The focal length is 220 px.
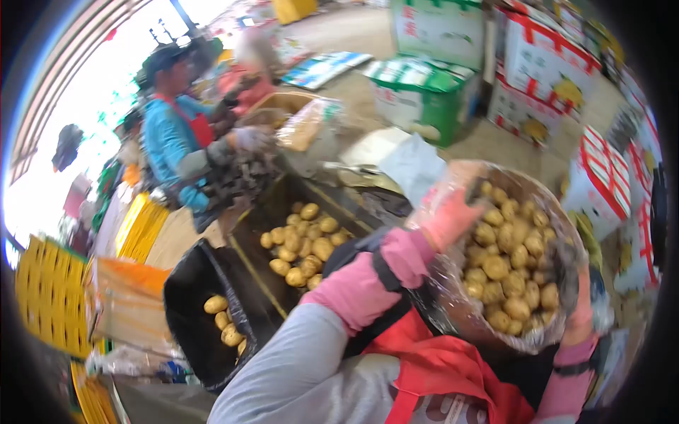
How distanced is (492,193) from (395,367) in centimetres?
56.0

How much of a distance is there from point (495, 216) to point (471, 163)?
0.16 m

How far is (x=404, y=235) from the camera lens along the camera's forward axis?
308 mm

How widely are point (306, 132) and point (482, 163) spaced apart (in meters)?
0.60

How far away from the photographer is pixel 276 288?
0.99 m

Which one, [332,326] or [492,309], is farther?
[492,309]

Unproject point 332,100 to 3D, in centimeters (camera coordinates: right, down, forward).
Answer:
(-1.6, -52.1, 86.8)

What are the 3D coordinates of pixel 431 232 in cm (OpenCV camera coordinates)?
(13.7, 2.1, 29.2)

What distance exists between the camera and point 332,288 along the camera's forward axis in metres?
0.31

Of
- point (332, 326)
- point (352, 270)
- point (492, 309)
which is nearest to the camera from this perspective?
point (332, 326)

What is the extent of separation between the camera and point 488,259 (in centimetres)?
47.1

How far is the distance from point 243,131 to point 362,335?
651 millimetres

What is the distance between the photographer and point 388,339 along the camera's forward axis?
35.1 centimetres

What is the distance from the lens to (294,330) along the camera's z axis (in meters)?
0.25

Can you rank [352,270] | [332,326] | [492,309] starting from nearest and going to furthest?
1. [332,326]
2. [352,270]
3. [492,309]

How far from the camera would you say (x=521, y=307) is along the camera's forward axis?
0.35m

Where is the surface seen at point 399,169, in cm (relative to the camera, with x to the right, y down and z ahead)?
(24.3, -18.7, 79.8)

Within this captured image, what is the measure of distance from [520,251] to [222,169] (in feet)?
3.54

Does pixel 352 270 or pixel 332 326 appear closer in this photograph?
pixel 332 326

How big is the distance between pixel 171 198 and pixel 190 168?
345mm

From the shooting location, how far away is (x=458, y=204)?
0.953ft

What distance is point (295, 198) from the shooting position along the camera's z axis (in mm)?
971
